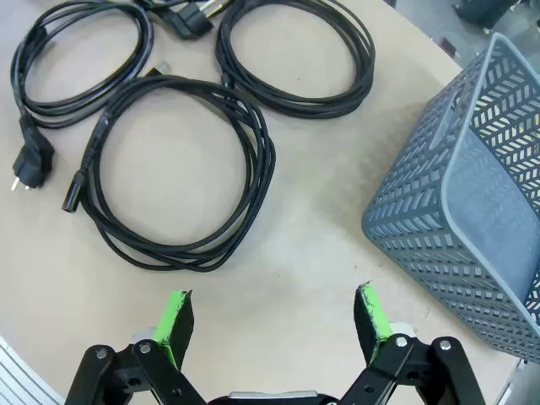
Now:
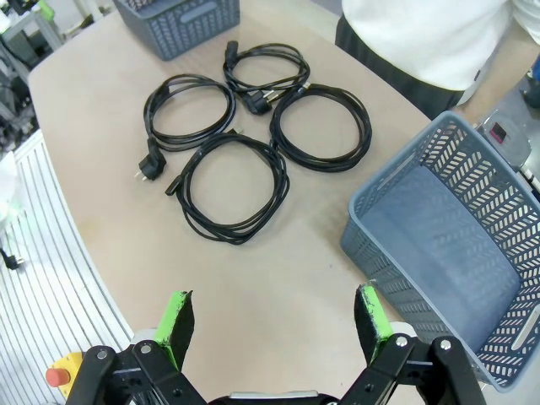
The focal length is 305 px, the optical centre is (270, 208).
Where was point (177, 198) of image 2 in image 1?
[85, 211]
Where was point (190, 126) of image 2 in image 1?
[84, 80]
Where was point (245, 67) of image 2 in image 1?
out of view
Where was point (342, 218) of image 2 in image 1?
[357, 190]
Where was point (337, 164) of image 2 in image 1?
[335, 106]
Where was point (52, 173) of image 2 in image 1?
out of view
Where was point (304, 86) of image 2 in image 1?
out of view
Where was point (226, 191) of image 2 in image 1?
[165, 179]
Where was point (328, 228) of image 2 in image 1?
[342, 208]
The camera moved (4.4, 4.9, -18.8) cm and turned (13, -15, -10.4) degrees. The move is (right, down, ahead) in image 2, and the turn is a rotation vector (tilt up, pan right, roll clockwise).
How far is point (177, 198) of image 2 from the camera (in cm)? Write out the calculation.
In image 1: (85, 211)
Lens distortion: too large to triangulate
Depth ≈ 44.0 cm
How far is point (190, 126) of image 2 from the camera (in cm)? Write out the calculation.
In image 1: (84, 80)
Lens distortion: too large to triangulate
Depth ≈ 49.7 cm
